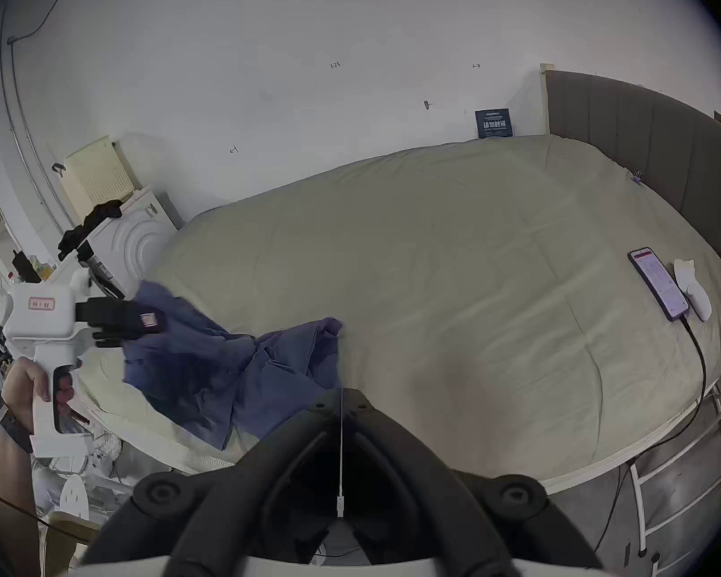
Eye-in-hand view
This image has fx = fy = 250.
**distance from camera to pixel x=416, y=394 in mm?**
292

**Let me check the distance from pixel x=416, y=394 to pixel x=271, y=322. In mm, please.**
288

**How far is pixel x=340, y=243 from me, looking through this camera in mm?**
577

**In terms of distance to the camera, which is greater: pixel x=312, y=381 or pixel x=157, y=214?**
pixel x=157, y=214

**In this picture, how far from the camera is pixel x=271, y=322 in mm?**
448

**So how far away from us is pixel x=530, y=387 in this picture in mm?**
250

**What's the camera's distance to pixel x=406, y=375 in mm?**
314

